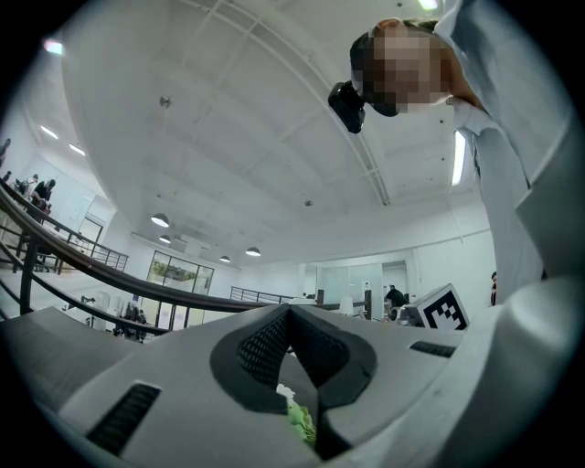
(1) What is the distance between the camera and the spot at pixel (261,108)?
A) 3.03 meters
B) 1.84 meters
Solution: B)
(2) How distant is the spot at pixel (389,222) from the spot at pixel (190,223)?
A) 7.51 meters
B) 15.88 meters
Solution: A)
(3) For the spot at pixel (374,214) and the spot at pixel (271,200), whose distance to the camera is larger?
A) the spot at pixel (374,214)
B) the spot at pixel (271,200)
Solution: B)
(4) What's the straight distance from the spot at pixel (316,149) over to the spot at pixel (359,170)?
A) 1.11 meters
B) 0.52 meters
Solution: A)
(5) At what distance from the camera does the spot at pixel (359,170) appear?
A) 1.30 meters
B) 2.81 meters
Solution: B)
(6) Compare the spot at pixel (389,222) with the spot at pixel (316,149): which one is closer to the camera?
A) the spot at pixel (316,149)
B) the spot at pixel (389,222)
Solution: A)
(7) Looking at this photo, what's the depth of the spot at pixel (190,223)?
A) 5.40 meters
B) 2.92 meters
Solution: A)
